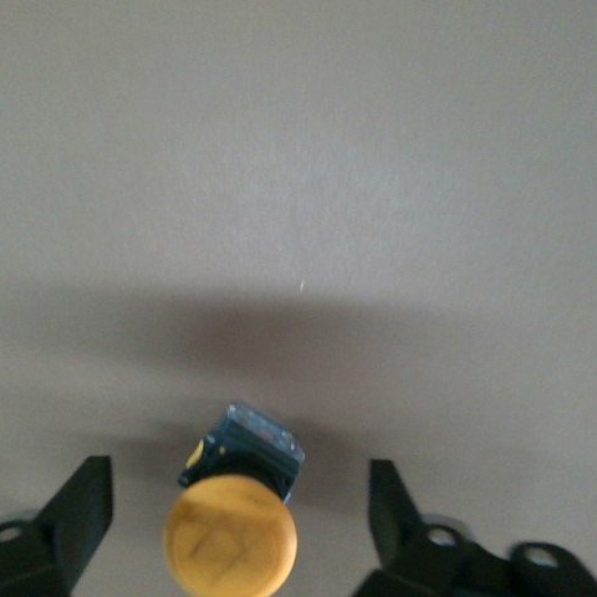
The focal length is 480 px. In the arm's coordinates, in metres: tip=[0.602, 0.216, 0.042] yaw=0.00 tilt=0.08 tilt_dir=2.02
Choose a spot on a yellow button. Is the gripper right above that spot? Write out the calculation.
Yellow button: at (233, 524)
Spot straight below the gripper: (245, 475)
Offset right in the image ≈ 0.000 m
Offset up in the image ≈ -0.001 m
Image right, in the arm's axes = (cos(yaw), sin(yaw)) = (cos(0.00), sin(0.00)) = (1.000, 0.000)
Image up, in the arm's axes = (-sin(yaw), cos(yaw)) = (0.000, 1.000)
Move = offset right * image right + offset up * image up = 0.000 * (1.000, 0.000) + (-0.001) * (0.000, 1.000) = (0.000, -0.001) m
Goal = tip + move = (0.602, 0.216) + (0.000, -0.001) = (0.602, 0.215) m
Length of the move = sqrt(0.000^2 + (-0.001)^2) = 0.001 m
Lined up (within 0.02 m)? 0.001 < 0.02, so yes
